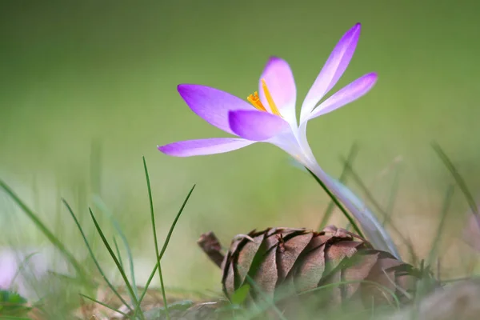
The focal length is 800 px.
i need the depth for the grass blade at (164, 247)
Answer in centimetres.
roughly 24.3 cm
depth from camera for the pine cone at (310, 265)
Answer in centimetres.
roughly 24.4 cm
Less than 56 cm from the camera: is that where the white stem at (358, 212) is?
yes
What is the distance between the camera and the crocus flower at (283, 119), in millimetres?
roughly 247 mm
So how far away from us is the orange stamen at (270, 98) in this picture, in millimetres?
roughly 283 mm
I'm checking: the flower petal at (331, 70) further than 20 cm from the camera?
yes
